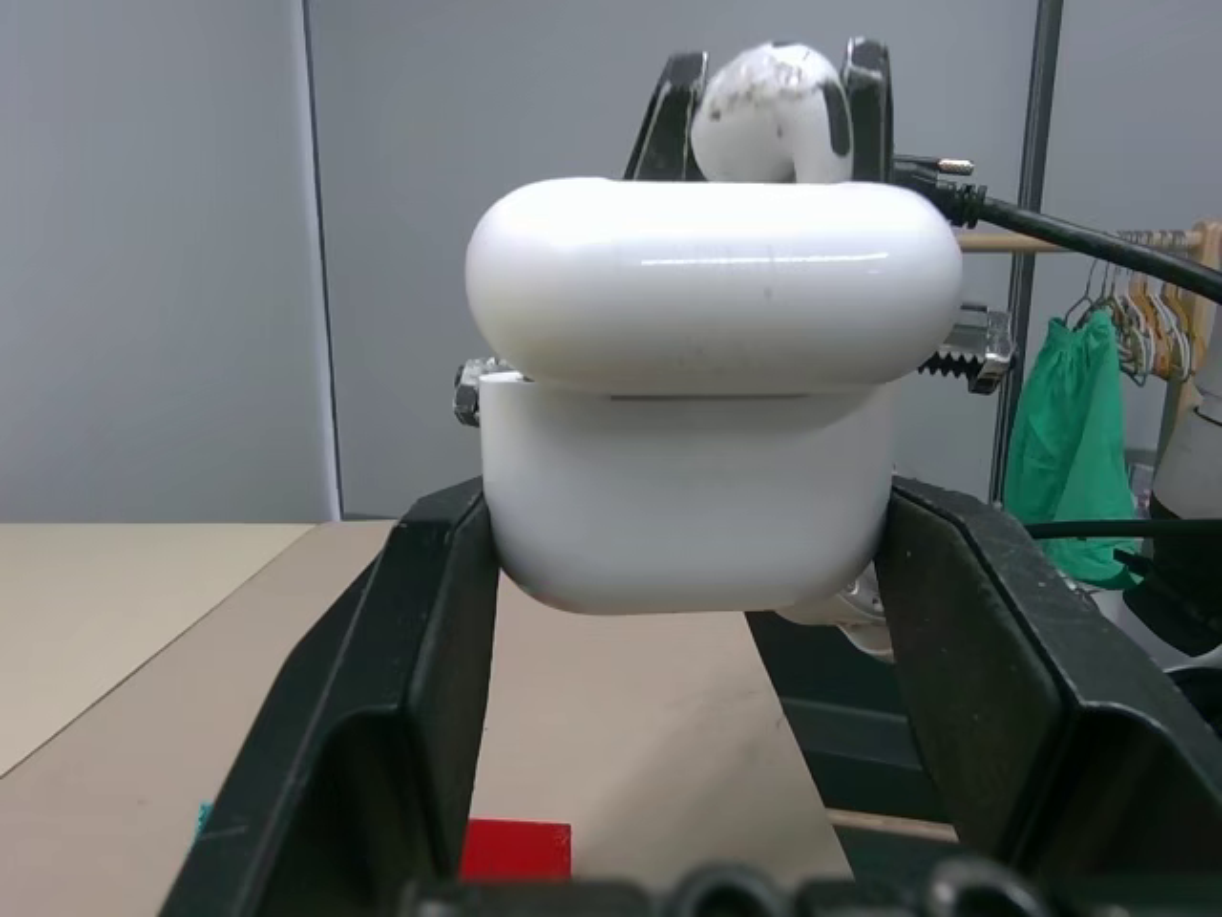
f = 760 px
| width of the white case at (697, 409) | 4.6 cm |
